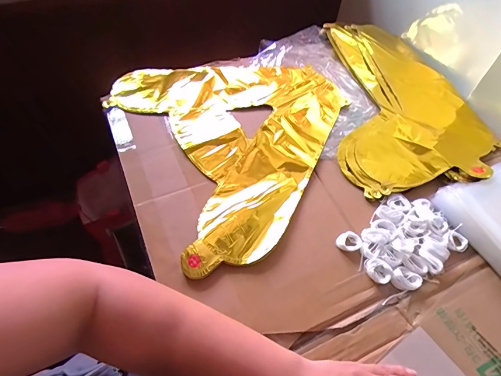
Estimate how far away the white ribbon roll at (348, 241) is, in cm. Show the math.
Endpoints: (335, 241), (362, 241)
Real size ≈ 3.4 cm
Size in pixels = 362 - 335 = 27 px
Focal length ≈ 340 px
Distance from the camera = focal length * real size / size in pixels = 340 * 3.4 / 27 = 42.8 cm
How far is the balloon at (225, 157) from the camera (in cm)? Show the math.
Endpoints: (102, 102), (348, 102)
Real size ≈ 38.0 cm
Size in pixels = 348 - 102 = 246 px
Distance from the camera = focal length * real size / size in pixels = 340 * 38.0 / 246 = 52.5 cm
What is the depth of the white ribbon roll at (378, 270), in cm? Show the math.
Endpoints: (365, 270), (392, 270)
Real size ≈ 3.3 cm
Size in pixels = 392 - 365 = 27 px
Distance from the camera = focal length * real size / size in pixels = 340 * 3.3 / 27 = 41.6 cm
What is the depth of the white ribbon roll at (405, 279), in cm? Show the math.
Endpoints: (390, 279), (422, 279)
Real size ≈ 3.7 cm
Size in pixels = 422 - 390 = 32 px
Distance from the camera = focal length * real size / size in pixels = 340 * 3.7 / 32 = 39.3 cm
